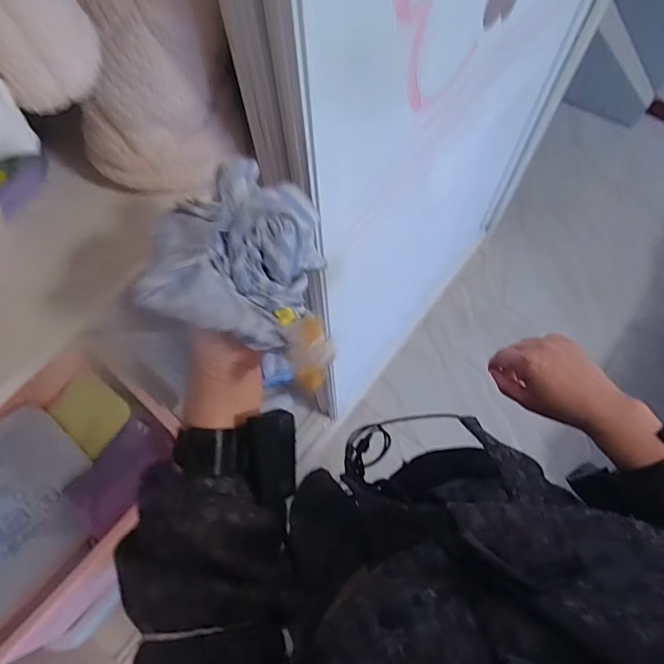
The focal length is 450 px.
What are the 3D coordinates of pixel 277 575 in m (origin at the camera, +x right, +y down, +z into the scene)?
(-0.044, 0.194, 0.361)

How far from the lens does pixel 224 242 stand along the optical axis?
32.8 cm

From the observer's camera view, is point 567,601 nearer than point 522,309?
Yes

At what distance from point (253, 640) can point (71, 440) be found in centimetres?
67.5

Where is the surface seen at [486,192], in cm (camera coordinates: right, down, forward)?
(45.2, -40.7, 132.3)

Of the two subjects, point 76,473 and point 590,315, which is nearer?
point 76,473

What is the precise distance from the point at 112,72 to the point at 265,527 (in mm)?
375

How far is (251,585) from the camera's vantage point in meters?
0.329

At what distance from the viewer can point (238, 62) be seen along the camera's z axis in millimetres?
345

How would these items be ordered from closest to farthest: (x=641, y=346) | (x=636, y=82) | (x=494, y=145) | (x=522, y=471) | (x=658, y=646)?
(x=658, y=646), (x=522, y=471), (x=494, y=145), (x=641, y=346), (x=636, y=82)

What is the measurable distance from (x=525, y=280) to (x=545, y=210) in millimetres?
431

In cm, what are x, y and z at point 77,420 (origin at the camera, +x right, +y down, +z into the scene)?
(-48.0, 16.6, 85.4)

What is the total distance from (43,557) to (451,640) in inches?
30.58

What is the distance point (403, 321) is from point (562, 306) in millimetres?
558

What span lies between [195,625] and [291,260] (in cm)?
26.0

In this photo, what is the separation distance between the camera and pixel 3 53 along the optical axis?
22.5 centimetres

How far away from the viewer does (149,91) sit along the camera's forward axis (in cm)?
36.5

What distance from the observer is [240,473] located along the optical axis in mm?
355

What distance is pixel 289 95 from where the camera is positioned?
340 millimetres

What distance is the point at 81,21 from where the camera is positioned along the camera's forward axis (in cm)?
25.2

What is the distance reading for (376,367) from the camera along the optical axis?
142.1 centimetres

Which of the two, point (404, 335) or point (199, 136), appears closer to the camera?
point (199, 136)

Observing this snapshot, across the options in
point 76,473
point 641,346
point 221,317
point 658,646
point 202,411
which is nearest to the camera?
point 658,646
